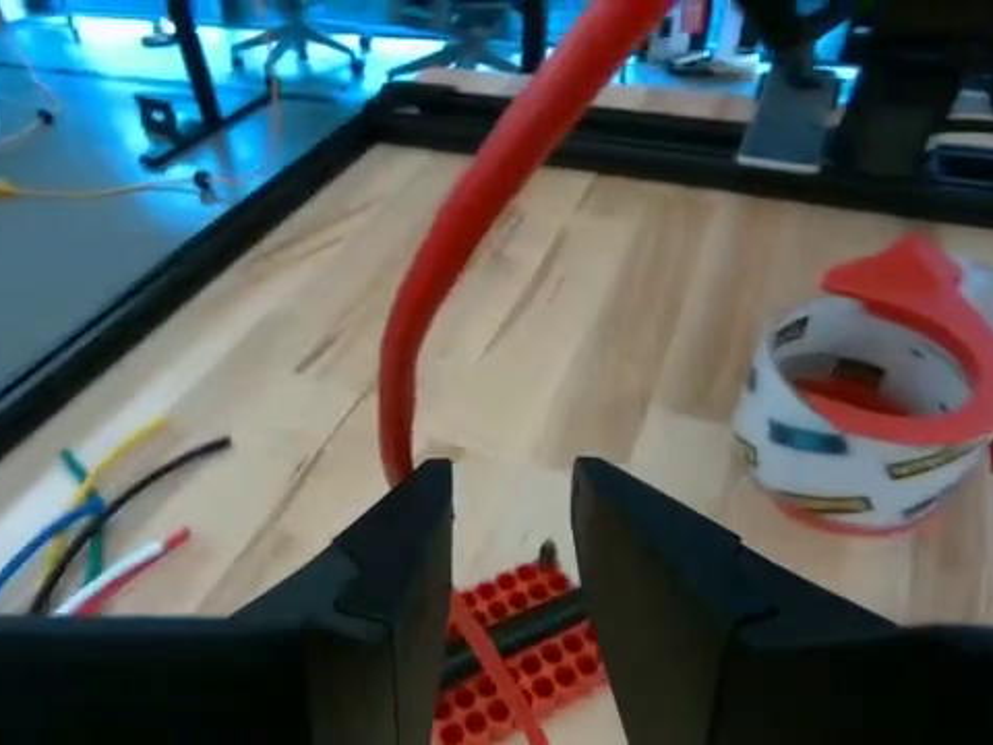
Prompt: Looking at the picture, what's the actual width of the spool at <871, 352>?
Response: 10.1 centimeters.

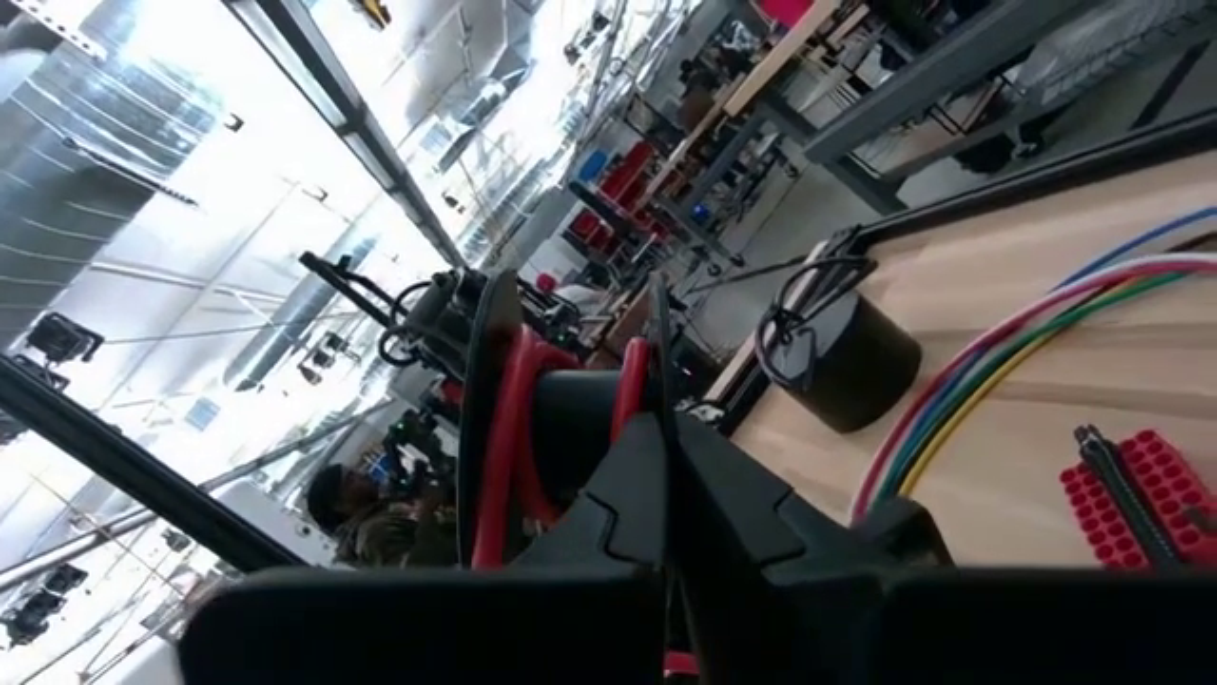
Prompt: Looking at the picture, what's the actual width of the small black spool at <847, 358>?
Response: 9.7 centimeters.

